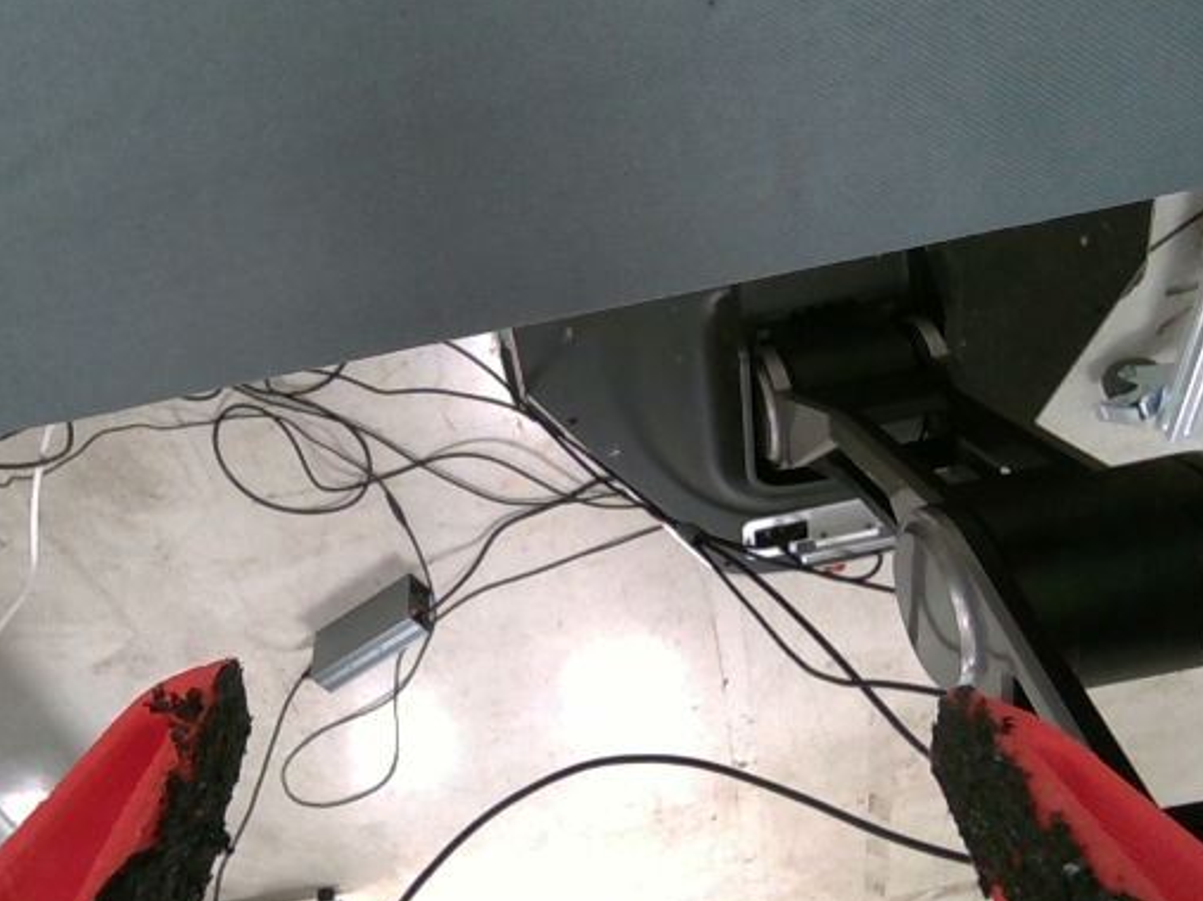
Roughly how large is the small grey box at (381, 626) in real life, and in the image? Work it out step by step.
True size ~ 24.1 cm
Edge pixels: (310, 671), (429, 597)
Size in pixels = sqrt((429 - 310)**2 + (671 - 597)**2) = 140 px
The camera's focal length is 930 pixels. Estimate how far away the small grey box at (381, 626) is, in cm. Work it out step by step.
Depth = focal length * true size / size in pixels = 930 * 24.1 / 140 = 160.1 cm
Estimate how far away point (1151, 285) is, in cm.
132.9
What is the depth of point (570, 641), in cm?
170.4
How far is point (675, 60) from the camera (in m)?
0.203
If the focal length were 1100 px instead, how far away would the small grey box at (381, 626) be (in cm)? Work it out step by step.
Depth = focal length * true size / size in pixels = 1100 * 24.1 / 140 = 189.4 cm
